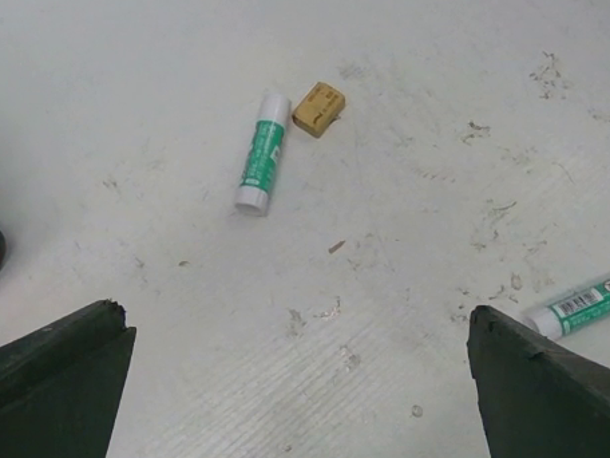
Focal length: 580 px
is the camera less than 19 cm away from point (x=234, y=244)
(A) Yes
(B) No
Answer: B
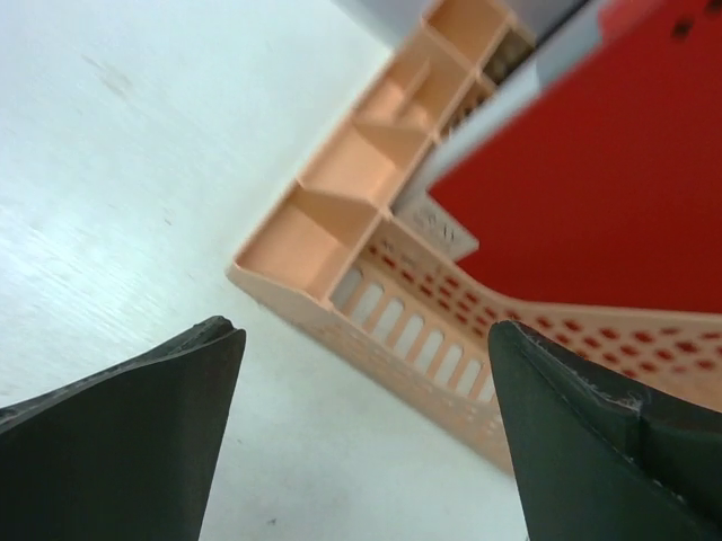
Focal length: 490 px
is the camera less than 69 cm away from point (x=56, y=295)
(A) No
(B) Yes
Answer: B
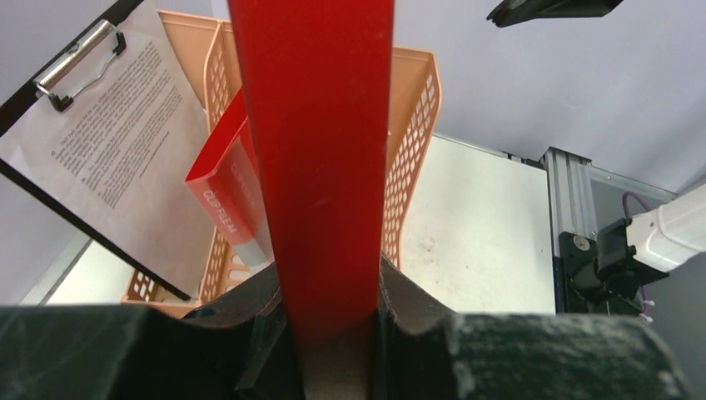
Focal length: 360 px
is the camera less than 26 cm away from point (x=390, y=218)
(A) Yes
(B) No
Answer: B
